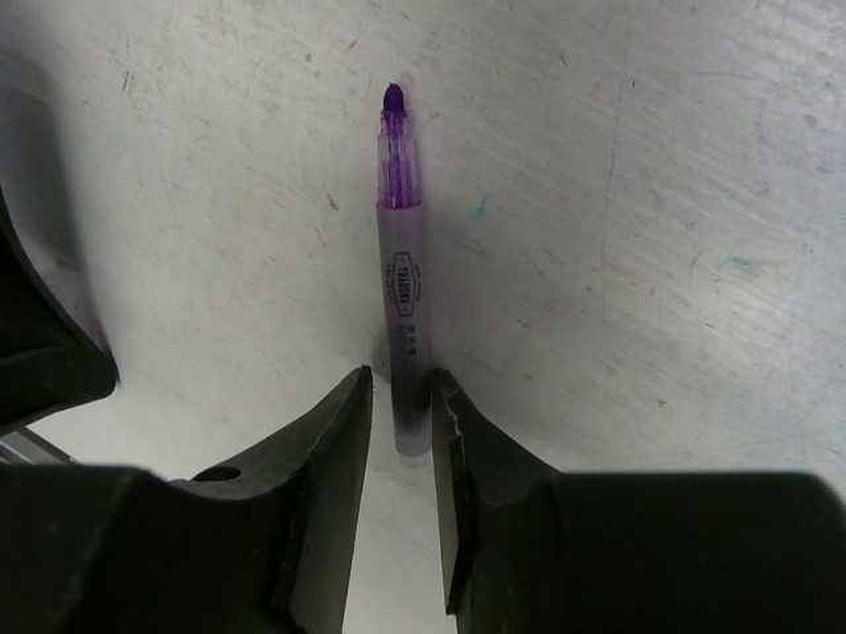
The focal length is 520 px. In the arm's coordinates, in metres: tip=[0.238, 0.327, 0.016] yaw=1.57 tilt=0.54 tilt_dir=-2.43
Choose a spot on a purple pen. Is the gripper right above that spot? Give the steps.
Purple pen: pixel (401, 211)
Where the gripper would land: (401, 382)
Gap right in the picture ≈ 0.002 m
Gap up in the picture ≈ 0.051 m
Picture right, in the arm's axes = (cos(yaw), sin(yaw)) = (cos(1.57), sin(1.57)) = (0.001, 1.000)
Picture up, in the arm's axes = (-sin(yaw), cos(yaw)) = (-1.000, 0.001)
Move = gap right × picture right + gap up × picture up = 0.002 × (0.001, 1.000) + 0.051 × (-1.000, 0.001) = (-0.051, 0.002) m
New position = tip + move = (0.238, 0.327) + (-0.051, 0.002) = (0.187, 0.329) m
Length of the move = √((-0.051)² + 0.002²) = 0.051 m
Lined up (within 0.02 m)? 0.051 ≥ 0.02, so no
